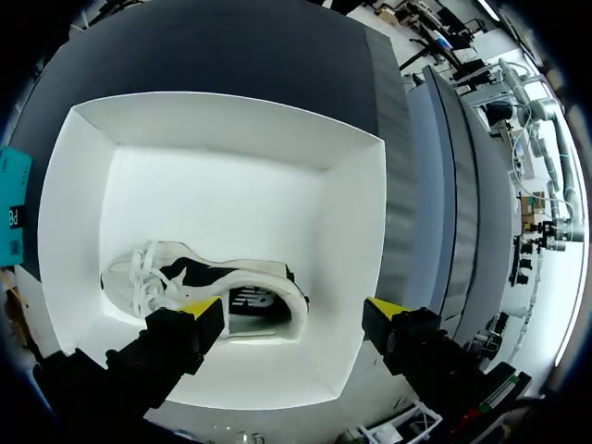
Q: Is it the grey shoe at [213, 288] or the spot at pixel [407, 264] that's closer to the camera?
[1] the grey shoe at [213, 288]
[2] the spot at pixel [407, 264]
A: [1]
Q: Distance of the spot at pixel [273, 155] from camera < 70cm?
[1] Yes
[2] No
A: [1]
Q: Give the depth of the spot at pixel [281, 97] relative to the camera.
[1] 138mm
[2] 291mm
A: [2]
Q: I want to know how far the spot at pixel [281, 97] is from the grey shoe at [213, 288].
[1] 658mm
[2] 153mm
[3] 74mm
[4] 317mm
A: [4]
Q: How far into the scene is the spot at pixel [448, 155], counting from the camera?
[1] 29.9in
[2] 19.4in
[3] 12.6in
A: [2]
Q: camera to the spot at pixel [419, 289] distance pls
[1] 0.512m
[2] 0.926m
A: [1]
